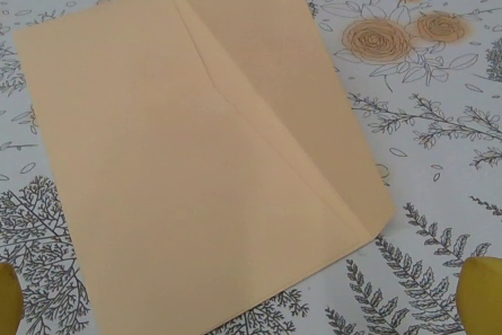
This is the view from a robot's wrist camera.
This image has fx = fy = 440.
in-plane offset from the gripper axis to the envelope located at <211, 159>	left by 1.1cm and down by 3.6cm
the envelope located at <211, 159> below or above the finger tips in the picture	above
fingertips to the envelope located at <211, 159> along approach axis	11.1cm
